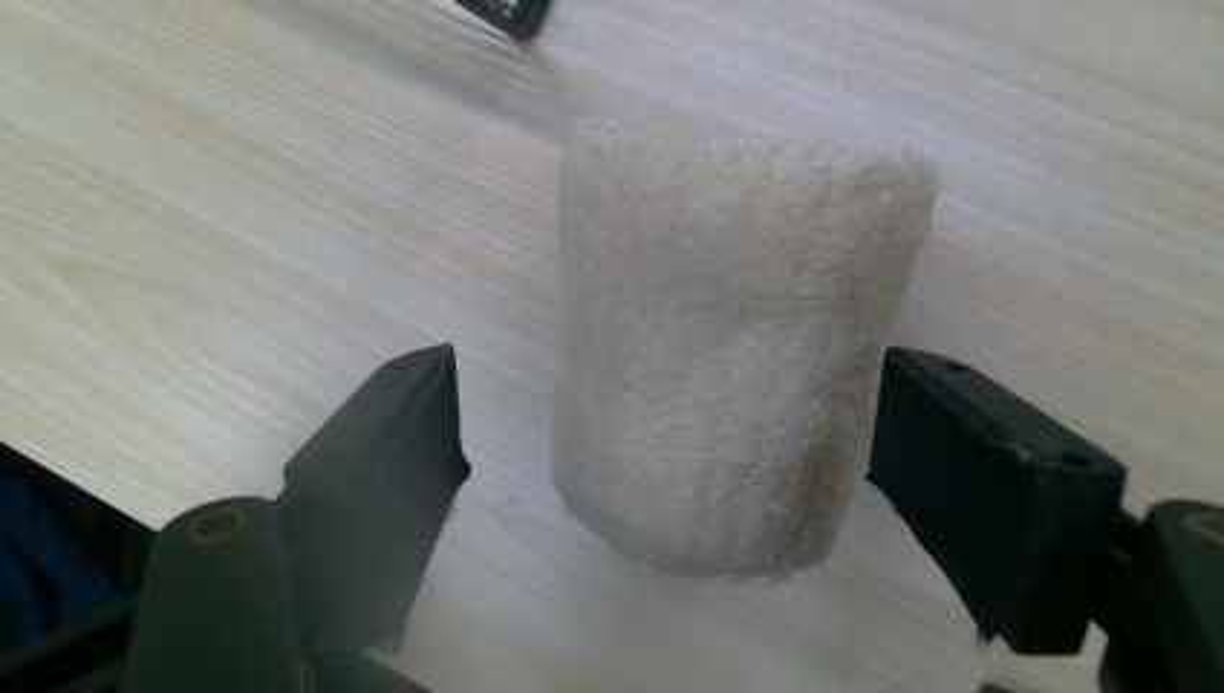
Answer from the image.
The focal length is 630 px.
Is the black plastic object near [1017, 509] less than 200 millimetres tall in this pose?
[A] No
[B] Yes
B
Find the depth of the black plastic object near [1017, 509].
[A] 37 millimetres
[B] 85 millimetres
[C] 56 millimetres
B
